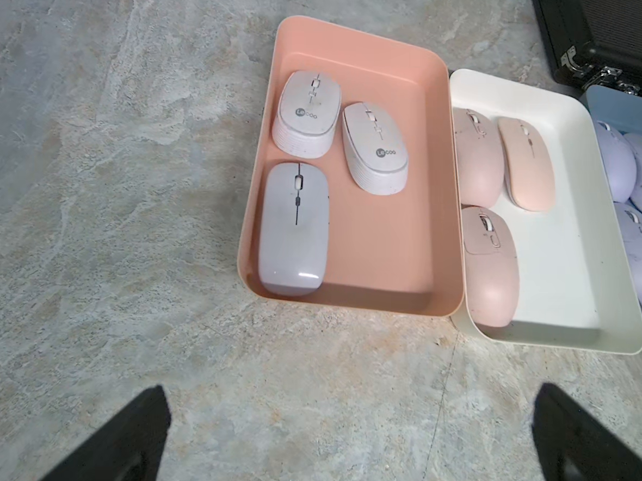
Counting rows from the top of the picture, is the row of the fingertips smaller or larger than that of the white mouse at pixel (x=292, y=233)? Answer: larger
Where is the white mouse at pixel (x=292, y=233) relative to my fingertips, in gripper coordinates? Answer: 1.8 in to the left; 3.0 in down; 7.4 in forward
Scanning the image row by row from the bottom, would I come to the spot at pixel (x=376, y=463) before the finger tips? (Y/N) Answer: Y
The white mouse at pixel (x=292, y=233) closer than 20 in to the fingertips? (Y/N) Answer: Y
